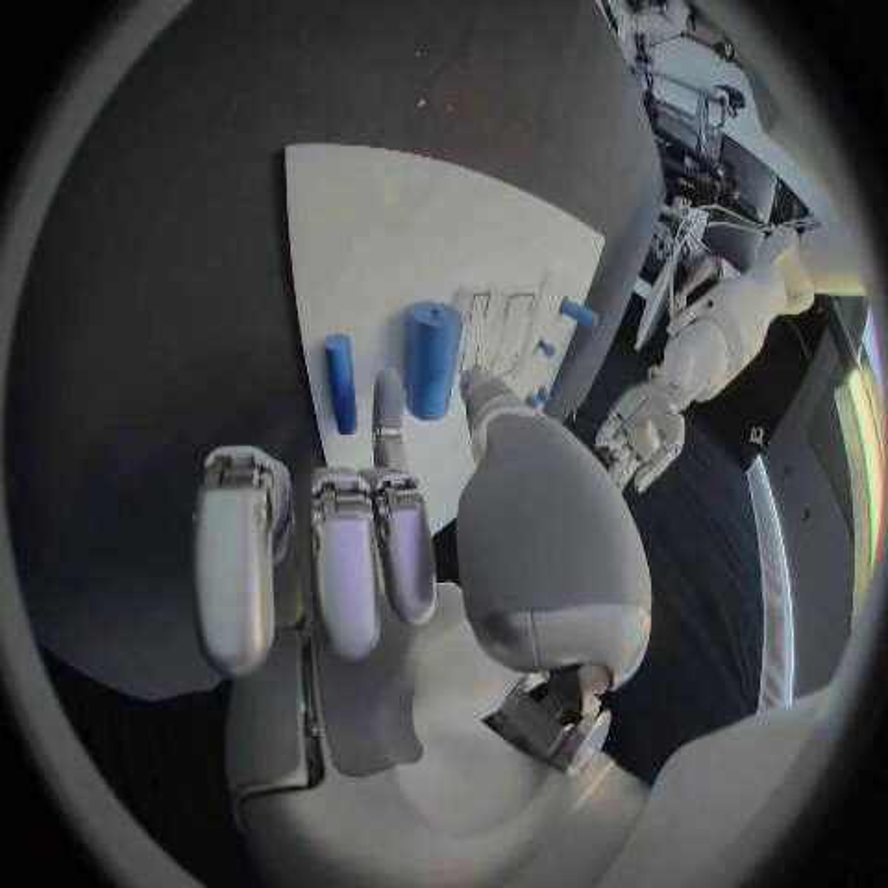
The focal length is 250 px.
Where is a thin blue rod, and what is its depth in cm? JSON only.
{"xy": [343, 382], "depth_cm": 12.3}
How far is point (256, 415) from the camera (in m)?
0.119
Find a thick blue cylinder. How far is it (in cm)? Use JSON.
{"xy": [431, 359], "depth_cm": 14.1}
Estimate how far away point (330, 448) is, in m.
0.164
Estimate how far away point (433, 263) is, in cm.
14.0
